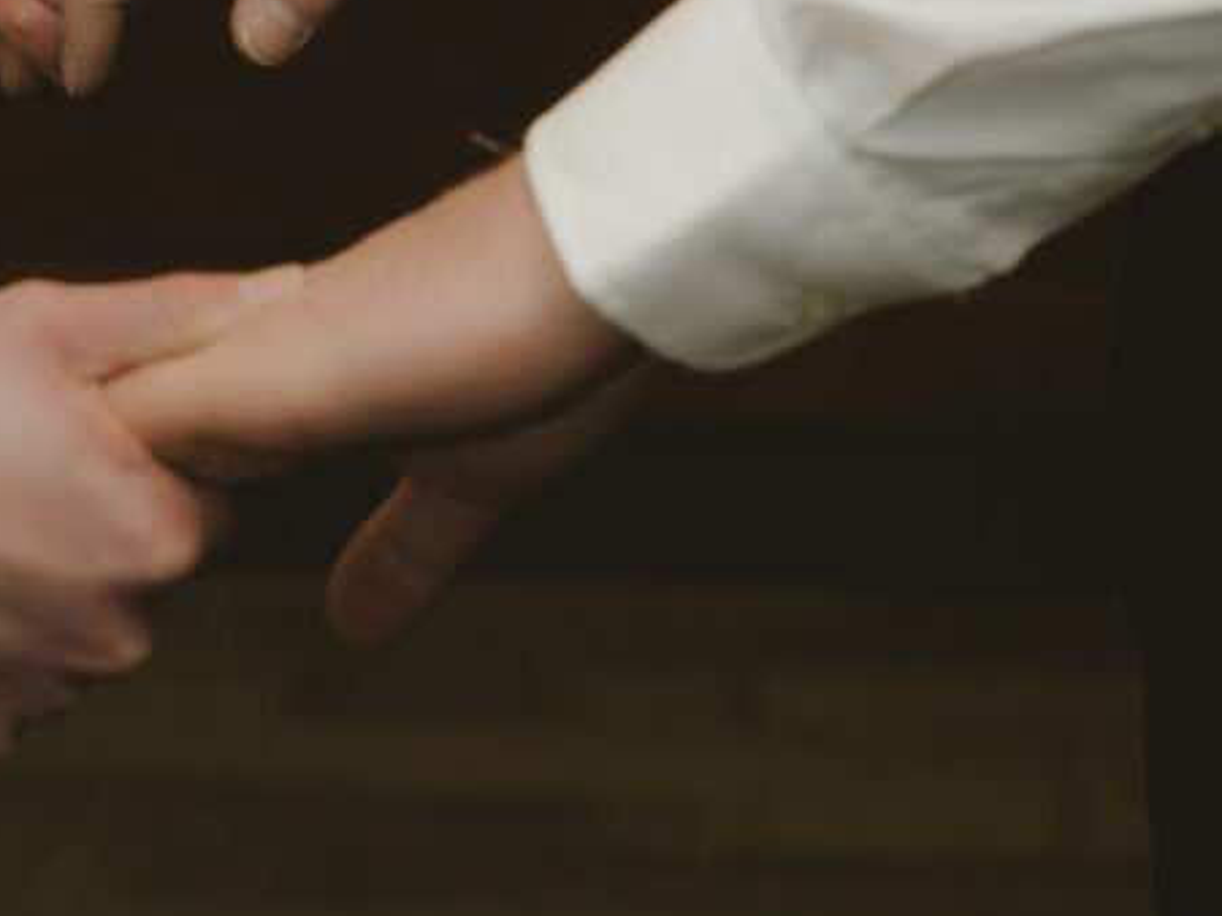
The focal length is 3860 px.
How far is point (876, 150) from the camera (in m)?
0.92
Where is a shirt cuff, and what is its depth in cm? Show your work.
Location: (722, 193)
Edges: (575, 90), (881, 304)
Apparent span = sqrt((881 - 575)^2 + (304 - 90)^2) = 373 px
True span ≈ 9.0 cm
Depth = focal length * true span / apparent span = 3860 * 9.0 / 373 = 93.1 cm
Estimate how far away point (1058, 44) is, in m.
0.90
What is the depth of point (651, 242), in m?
0.93
